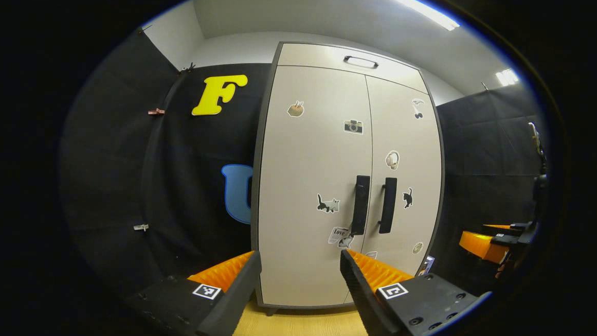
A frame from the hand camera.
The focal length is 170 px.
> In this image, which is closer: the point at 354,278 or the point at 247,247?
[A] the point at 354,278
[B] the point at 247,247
A
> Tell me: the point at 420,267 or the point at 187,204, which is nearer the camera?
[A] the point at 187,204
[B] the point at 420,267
B
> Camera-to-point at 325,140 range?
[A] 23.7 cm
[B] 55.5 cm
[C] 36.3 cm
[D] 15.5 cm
C
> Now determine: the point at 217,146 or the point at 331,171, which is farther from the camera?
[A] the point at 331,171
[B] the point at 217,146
B
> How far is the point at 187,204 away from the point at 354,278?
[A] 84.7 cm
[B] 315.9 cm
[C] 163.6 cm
A
